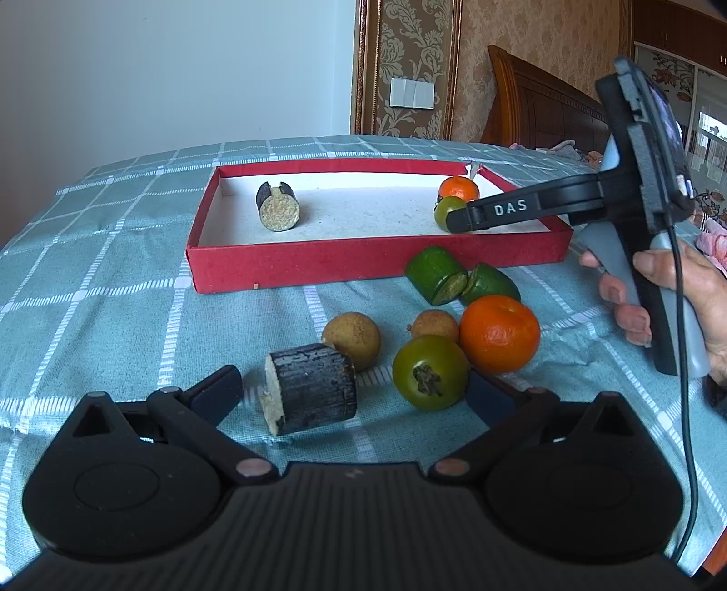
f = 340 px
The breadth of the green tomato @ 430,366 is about 3 centimeters.
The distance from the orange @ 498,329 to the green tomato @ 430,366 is 5 centimeters.
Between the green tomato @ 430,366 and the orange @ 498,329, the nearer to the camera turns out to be the green tomato.
